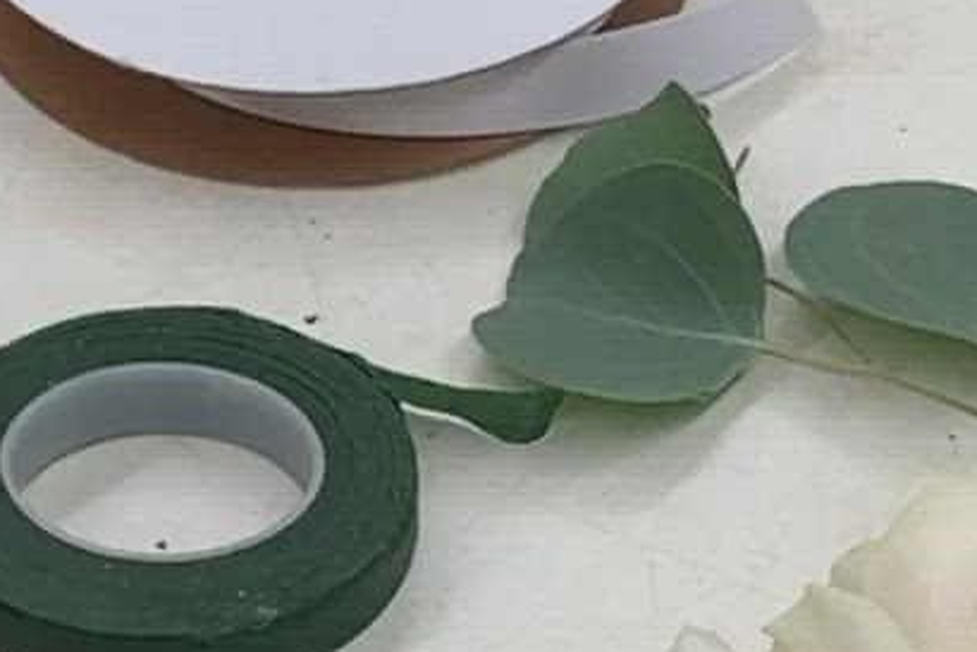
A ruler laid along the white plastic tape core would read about 5.4 cm.
